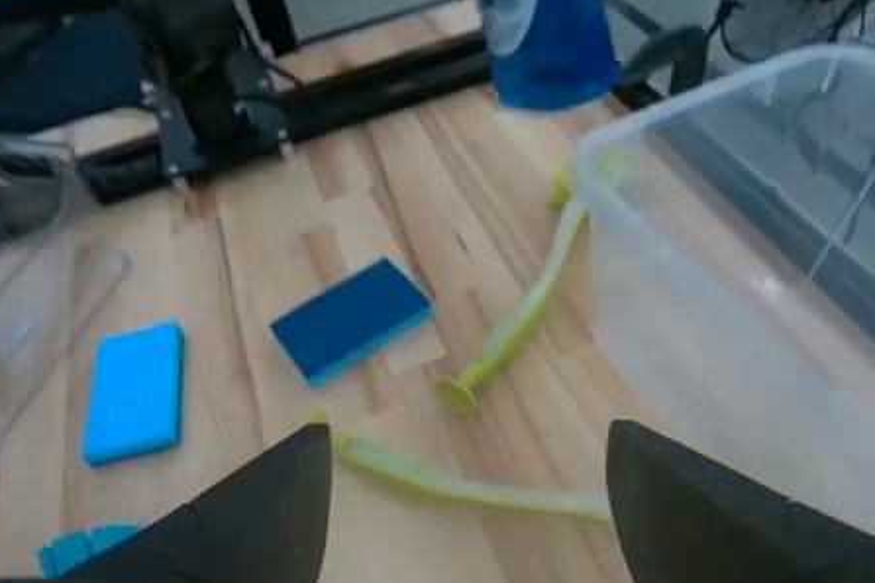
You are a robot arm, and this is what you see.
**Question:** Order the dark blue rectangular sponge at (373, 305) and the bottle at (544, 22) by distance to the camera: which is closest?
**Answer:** bottle

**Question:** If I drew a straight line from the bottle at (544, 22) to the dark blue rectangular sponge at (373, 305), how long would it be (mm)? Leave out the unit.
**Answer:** 246

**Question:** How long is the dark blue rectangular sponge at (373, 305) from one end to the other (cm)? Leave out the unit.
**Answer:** 10.3

